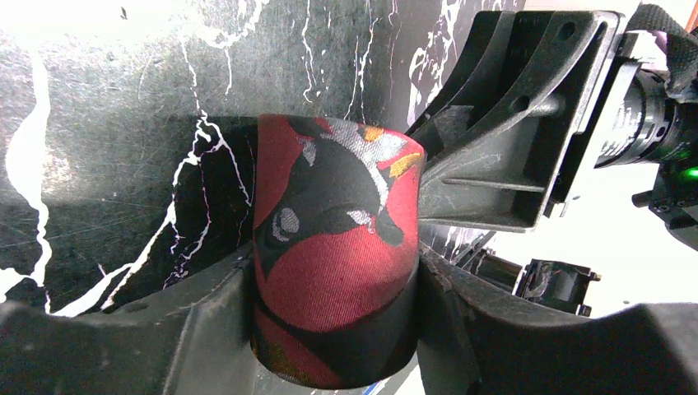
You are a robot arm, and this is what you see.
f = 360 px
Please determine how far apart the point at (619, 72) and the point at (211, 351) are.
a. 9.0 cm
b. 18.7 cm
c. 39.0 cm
b
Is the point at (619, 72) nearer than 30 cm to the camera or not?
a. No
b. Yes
b
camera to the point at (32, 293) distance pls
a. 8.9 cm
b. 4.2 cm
a
